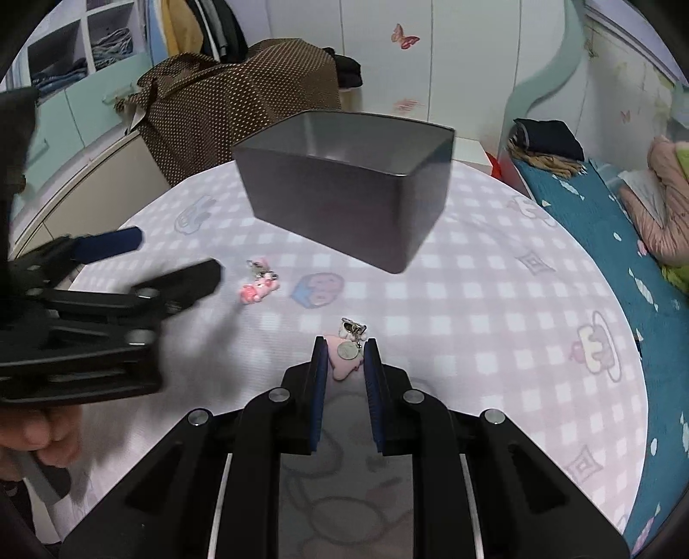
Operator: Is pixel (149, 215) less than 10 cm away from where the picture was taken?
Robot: no
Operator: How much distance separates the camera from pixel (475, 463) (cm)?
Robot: The camera is 5.3 cm from pixel (475, 463).
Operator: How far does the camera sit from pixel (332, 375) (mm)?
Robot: 125 mm, roughly.
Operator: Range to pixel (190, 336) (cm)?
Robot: That's 14.6 cm.
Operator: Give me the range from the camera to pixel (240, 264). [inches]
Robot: The camera is 7.2 in from pixel (240, 264).
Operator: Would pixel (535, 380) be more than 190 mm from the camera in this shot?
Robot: no
